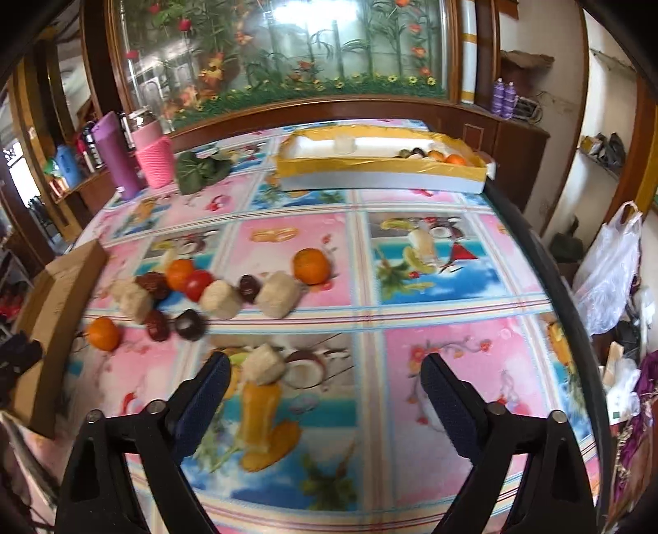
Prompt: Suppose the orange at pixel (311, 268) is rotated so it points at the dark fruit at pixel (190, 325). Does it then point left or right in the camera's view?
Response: left

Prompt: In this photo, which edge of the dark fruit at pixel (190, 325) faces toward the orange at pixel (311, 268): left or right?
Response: right

